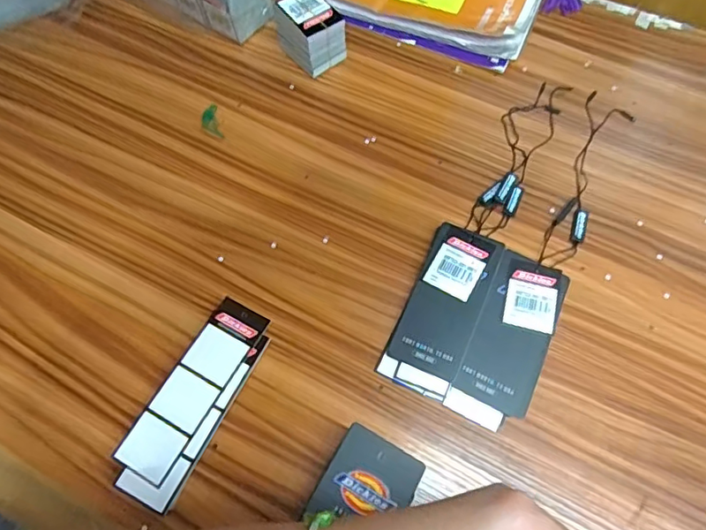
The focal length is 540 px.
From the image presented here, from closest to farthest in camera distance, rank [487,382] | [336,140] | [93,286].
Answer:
[487,382] → [93,286] → [336,140]

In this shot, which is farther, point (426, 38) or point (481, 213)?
point (426, 38)

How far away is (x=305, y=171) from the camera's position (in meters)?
0.441

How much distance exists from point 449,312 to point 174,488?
8.14 inches

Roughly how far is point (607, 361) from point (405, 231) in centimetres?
16.8

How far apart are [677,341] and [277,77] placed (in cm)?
38.6

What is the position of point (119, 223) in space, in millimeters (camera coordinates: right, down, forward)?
(-183, -33, 432)

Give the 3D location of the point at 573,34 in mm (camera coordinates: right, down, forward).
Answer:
(207, -217, 494)

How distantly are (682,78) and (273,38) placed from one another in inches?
14.68

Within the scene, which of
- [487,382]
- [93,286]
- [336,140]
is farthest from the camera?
[336,140]

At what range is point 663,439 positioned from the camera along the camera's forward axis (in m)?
0.347

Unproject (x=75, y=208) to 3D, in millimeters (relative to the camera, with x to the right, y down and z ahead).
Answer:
(-223, -46, 443)

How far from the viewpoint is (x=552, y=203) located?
417 mm

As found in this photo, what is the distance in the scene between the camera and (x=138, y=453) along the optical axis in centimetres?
34.4

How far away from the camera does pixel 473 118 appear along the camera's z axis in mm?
458

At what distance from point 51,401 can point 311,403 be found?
0.175m

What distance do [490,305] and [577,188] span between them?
5.02 inches

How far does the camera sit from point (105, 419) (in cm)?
36.2

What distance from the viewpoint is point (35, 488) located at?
1.156 ft

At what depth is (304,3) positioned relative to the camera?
455 millimetres

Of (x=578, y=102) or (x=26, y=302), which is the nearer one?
(x=26, y=302)

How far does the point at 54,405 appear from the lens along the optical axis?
1.226 feet
